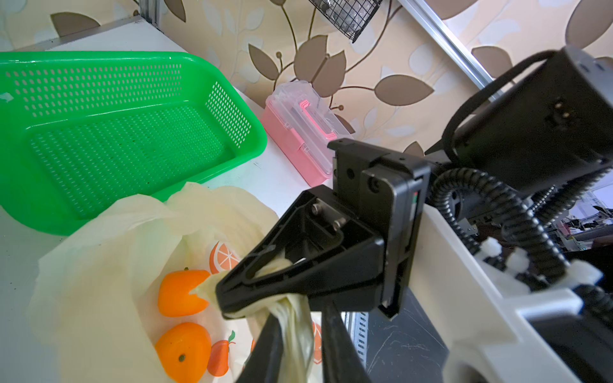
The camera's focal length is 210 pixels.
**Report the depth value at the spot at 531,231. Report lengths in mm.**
roughly 87 mm

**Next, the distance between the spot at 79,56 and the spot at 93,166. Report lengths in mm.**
roughly 159 mm

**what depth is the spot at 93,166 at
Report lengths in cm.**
roughly 36.0 cm

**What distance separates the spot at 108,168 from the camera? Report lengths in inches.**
roughly 14.5 in

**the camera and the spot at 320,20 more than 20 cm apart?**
yep

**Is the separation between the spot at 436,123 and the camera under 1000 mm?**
yep

